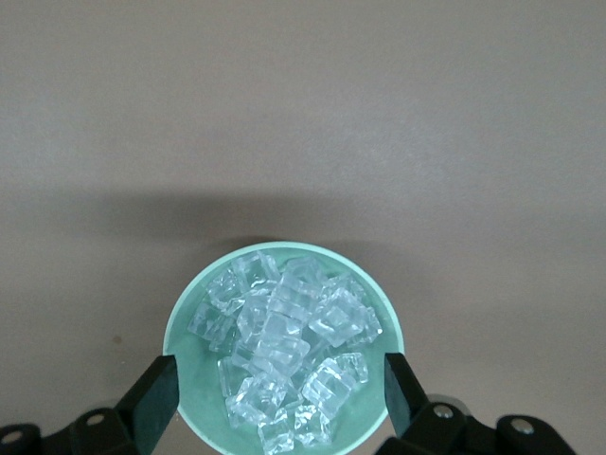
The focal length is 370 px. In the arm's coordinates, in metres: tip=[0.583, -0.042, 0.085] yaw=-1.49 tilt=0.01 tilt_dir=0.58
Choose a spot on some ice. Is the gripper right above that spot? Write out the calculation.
Ice: at (312, 426)
Going straight down, the gripper lands at: (286, 320)
Gap right in the image ~ 0.015 m
Gap up in the image ~ -0.065 m
Image right, in the arm's axes = (cos(yaw), sin(yaw)) = (cos(-1.49), sin(-1.49)) = (0.081, -0.997)
Image up, in the arm's axes = (-sin(yaw), cos(yaw)) = (0.997, 0.081)
Move = gap right * image right + gap up * image up = 0.015 * (0.081, -0.997) + (-0.065) * (0.997, 0.081) = (-0.064, -0.020) m
New position = tip + move = (0.583, -0.042) + (-0.064, -0.020) = (0.519, -0.062) m
Distance to move = sqrt((-0.064)**2 + (-0.020)**2) = 0.067 m
Lined up (within 0.02 m)? 0.067 >= 0.02, so no
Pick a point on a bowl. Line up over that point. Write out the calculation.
Bowl: at (361, 416)
Going straight down, the gripper lands at: (286, 320)
Gap right in the image ~ 0.044 m
Gap up in the image ~ -0.057 m
Image right, in the arm's axes = (cos(yaw), sin(yaw)) = (cos(-1.49), sin(-1.49)) = (0.081, -0.997)
Image up, in the arm's axes = (-sin(yaw), cos(yaw)) = (0.997, 0.081)
Move = gap right * image right + gap up * image up = 0.044 * (0.081, -0.997) + (-0.057) * (0.997, 0.081) = (-0.053, -0.048) m
New position = tip + move = (0.583, -0.042) + (-0.053, -0.048) = (0.530, -0.090) m
Distance to move = sqrt((-0.053)**2 + (-0.048)**2) = 0.072 m
Lined up already (within 0.02 m)? 0.072 >= 0.02, so no
